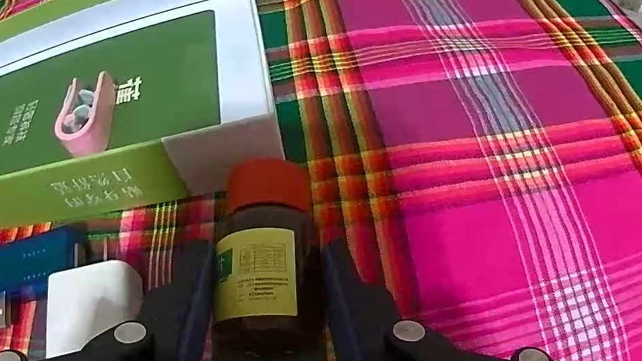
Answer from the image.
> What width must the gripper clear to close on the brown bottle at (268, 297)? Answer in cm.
2.5 centimetres
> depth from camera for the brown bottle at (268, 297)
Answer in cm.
9.9 centimetres
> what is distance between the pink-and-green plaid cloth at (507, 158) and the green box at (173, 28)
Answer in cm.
18.9 centimetres
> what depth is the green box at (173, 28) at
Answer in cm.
23.6 centimetres
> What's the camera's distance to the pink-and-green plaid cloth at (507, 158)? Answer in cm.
14.3 centimetres
